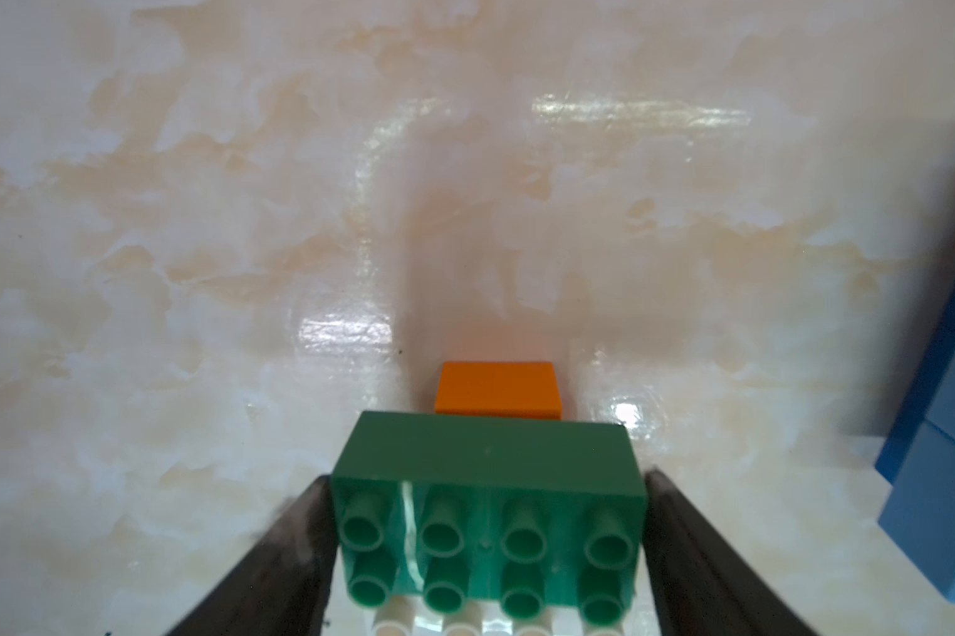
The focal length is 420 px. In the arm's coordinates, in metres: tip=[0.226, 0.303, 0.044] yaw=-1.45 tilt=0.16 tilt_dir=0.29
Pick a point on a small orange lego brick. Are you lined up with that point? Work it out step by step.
Small orange lego brick: at (484, 389)
Spot straight below the gripper: (484, 503)
Error right in the picture ≈ 0.000 m
Error up in the picture ≈ 0.014 m
Picture right, in the arm's axes = (cos(yaw), sin(yaw)) = (cos(-1.45), sin(-1.45)) = (0.121, -0.993)
Picture up, in the arm's axes = (-sin(yaw), cos(yaw)) = (0.993, 0.121)
Move = error right × picture right + error up × picture up = 0.000 × (0.121, -0.993) + 0.014 × (0.993, 0.121) = (0.014, 0.002) m
Goal = tip + move = (0.226, 0.303) + (0.014, 0.002) = (0.240, 0.305) m
Distance to move = √(0.014² + 0.002²) = 0.014 m
Lined up (within 0.02 m)? 0.014 < 0.02, so yes
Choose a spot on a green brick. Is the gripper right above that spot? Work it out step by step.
Green brick: at (517, 519)
Spot straight below the gripper: (484, 503)
Error right in the picture ≈ 0.006 m
Error up in the picture ≈ 0.010 m, ignoring height (the point only appears below the landing spot because of the viewpoint)
Picture right, in the arm's axes = (cos(yaw), sin(yaw)) = (cos(-1.45), sin(-1.45)) = (0.121, -0.993)
Picture up, in the arm's axes = (-sin(yaw), cos(yaw)) = (0.993, 0.121)
Move = error right × picture right + error up × picture up = 0.006 × (0.121, -0.993) + 0.010 × (0.993, 0.121) = (0.011, -0.005) m
Goal = tip + move = (0.226, 0.303) + (0.011, -0.005) = (0.237, 0.298) m
Distance to move = √(0.011² + (-0.005)²) = 0.012 m
Lined up (within 0.02 m)? 0.012 < 0.02, so yes
